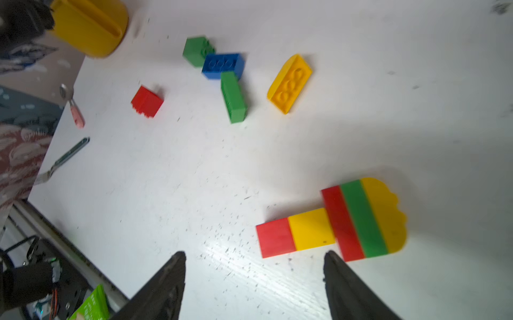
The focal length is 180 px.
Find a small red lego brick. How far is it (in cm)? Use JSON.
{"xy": [147, 102], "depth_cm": 32.8}
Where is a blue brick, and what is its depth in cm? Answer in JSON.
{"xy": [218, 63], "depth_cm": 28.6}
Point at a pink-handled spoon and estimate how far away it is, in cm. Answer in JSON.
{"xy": [66, 91], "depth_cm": 49.8}
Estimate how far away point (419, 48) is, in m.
0.20
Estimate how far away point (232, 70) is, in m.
0.28
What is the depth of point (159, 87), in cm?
36.1
